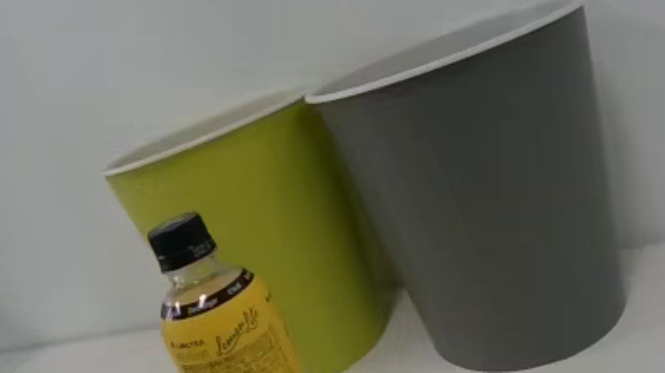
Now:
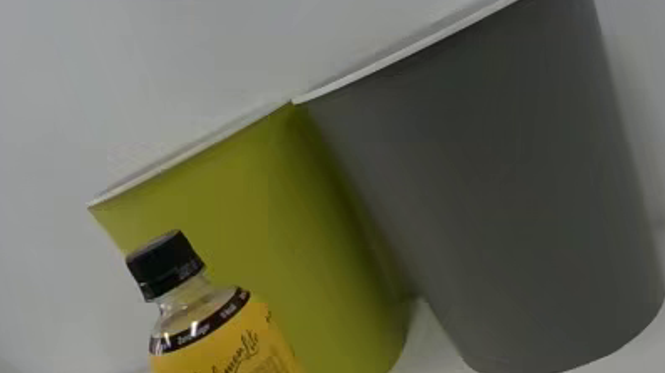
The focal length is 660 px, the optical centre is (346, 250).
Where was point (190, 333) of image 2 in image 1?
[198, 305]
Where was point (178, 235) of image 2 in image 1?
[196, 217]
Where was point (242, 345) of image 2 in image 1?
[243, 319]
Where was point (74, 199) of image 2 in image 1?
[86, 161]
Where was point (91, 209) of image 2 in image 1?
[107, 178]
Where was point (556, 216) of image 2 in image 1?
[533, 231]
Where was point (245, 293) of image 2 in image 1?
[249, 274]
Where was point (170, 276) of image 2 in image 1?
[185, 254]
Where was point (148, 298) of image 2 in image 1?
[164, 270]
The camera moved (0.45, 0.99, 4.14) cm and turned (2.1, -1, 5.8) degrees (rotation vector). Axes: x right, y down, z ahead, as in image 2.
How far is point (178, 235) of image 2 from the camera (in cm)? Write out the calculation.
Same point in image 1: (196, 217)
Lens distortion: small
With the camera's turn undone = (196, 217) rotated by (-2.1, 1, -5.8) degrees = (207, 256)
Shift in x = 207 − 178 = 29 px
Pixels from centre = 207 − 346 = -139 px
Depth = (focal length × move right − pixels from centre × move ahead) / shift = (660 × 0.45 − (-139) × 4.14) / 29 = (297 − (-575.46)) / 29 = 872.46 / 29 = 30.1 cm
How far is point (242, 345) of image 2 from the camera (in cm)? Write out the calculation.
Same point in image 1: (243, 319)
Lens distortion: small
With the camera's turn undone = (243, 319) rotated by (-2.1, 1, -5.8) degrees = (263, 353)
Shift in x = 263 − 242 = 21 px
Pixels from centre = 263 − 346 = -83 px
Depth = (focal length × move right − pixels from centre × move ahead) / shift = (660 × 0.45 − (-83) × 4.14) / 21 = (297 − (-343.62)) / 21 = 640.62 / 21 = 30.5 cm
